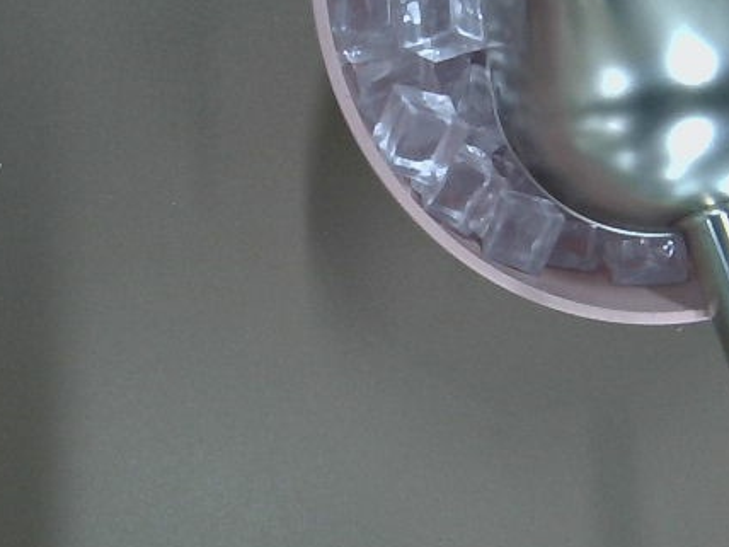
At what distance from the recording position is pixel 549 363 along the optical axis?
0.329 metres

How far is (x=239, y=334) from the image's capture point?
1.007 ft

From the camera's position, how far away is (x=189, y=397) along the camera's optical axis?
0.306 m

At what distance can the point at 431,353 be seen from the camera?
320mm

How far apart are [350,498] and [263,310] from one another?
8.4 cm

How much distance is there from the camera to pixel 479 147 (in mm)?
251

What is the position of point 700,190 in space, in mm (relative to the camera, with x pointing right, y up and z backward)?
(93, 23, -221)

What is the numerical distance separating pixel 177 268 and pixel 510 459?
6.14 inches

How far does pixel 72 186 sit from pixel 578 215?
18.3cm

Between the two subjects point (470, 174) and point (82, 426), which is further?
point (82, 426)

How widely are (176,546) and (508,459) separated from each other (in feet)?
0.453

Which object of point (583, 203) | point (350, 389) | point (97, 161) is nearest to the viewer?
point (583, 203)

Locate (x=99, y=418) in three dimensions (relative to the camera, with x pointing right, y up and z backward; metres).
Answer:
(-0.102, -0.056, -0.301)

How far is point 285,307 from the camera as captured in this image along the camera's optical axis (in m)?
0.309

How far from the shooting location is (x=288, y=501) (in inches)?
12.41

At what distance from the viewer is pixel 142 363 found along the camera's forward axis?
0.302m

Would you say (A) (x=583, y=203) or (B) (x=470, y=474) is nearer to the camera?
(A) (x=583, y=203)

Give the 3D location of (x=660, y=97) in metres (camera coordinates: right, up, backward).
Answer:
(0.081, 0.049, -0.220)

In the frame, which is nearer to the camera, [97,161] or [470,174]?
[470,174]

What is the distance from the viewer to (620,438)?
336mm

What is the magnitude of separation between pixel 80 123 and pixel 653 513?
283mm

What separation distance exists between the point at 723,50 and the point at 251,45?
165 millimetres

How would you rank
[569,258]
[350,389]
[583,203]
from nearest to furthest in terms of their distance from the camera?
[583,203]
[569,258]
[350,389]
